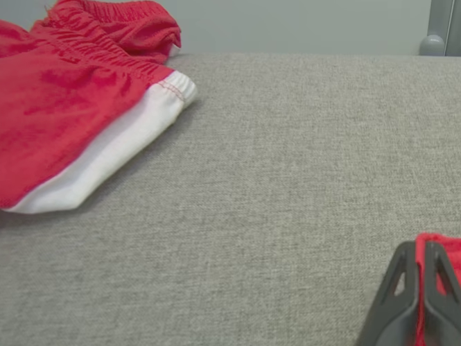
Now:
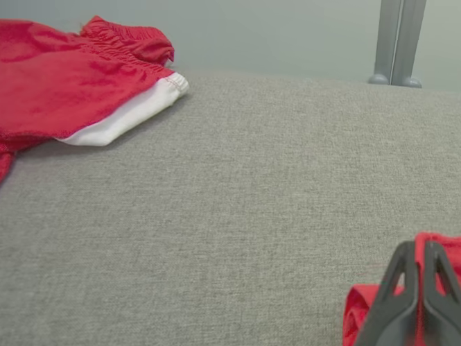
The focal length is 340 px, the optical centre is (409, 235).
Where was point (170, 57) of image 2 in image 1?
[175, 41]
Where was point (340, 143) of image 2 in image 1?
[426, 174]
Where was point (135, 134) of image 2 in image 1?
[121, 180]
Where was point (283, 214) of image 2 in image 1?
[354, 330]
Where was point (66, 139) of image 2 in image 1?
[13, 207]
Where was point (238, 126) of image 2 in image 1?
[271, 153]
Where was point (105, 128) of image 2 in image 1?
[71, 181]
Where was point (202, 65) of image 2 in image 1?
[225, 39]
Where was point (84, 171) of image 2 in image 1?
[46, 257]
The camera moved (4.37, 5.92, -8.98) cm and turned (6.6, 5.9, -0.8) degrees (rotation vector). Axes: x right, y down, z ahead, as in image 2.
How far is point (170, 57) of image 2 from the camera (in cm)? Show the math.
Match in image 1: (175, 41)
Lens distortion: too large to triangulate
Depth ≈ 31.8 cm
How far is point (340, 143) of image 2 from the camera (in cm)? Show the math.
Match in image 1: (426, 174)
Lens distortion: small
With the camera's turn undone = (426, 174) rotated by (-6.6, -5.9, 0.8) degrees = (391, 214)
Shift in y = 214 - 143 = 71 px
Pixels from centre = 214 - 235 = -21 px
Depth = (focal length * move down - pixels from centre * move ahead) / shift = (340 * 5.92 - (-21) * (-8.98)) / 71 = (2012.8 - 188.58) / 71 = 1824.22 / 71 = 25.7 cm
